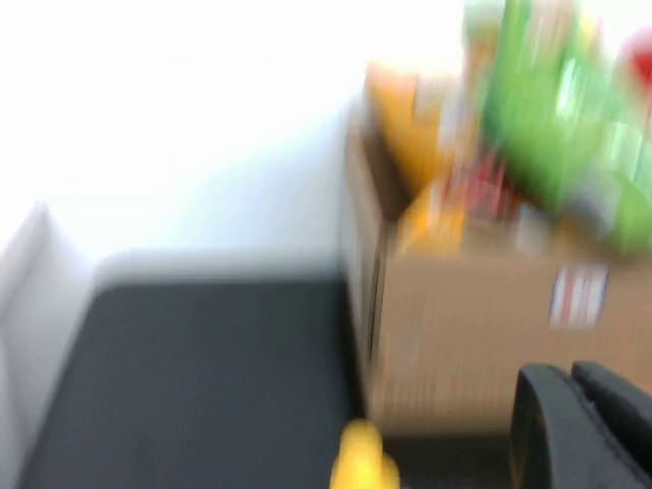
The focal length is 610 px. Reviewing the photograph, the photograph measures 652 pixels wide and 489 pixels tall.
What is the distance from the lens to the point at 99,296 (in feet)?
2.09

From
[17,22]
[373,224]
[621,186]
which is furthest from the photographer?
[17,22]

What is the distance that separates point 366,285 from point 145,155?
275mm

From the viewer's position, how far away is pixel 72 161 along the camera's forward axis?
1.970 feet

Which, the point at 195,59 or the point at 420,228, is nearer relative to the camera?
the point at 420,228

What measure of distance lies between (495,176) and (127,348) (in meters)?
0.36

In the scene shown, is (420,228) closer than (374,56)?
Yes

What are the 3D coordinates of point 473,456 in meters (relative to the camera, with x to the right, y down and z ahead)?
(0.116, 0.157, 0.477)

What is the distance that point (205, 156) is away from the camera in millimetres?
612

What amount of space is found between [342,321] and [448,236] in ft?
0.69

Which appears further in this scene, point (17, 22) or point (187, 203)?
point (187, 203)

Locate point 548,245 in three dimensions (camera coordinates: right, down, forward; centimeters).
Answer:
(15.8, -0.6, 43.1)

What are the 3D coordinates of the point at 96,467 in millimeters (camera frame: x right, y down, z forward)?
(-165, 157, 454)

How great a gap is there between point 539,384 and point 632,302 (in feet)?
1.32

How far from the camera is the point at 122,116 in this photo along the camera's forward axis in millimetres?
586

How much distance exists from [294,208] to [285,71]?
0.464 ft

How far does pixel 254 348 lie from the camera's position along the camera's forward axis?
1.879 feet

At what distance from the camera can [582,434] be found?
0.278 ft

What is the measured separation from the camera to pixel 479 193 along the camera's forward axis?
1.440 feet

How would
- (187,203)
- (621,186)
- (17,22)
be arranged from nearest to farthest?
(621,186), (17,22), (187,203)

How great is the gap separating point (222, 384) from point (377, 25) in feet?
1.15

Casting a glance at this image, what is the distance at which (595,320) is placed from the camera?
0.46m

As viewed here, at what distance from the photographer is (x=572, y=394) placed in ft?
0.32
